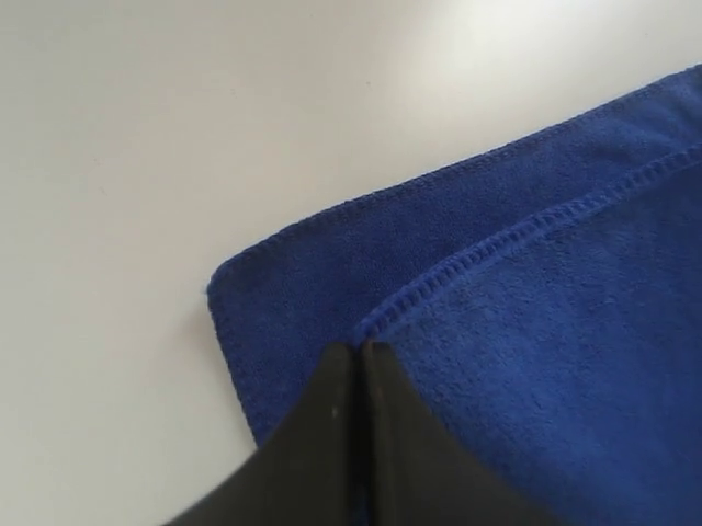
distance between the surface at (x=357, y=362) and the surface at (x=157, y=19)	20 centimetres
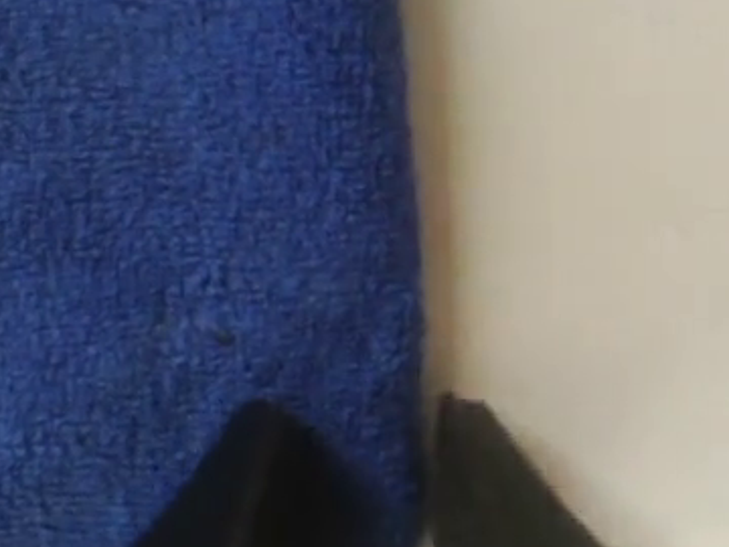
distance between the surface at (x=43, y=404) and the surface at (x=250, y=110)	5 centimetres
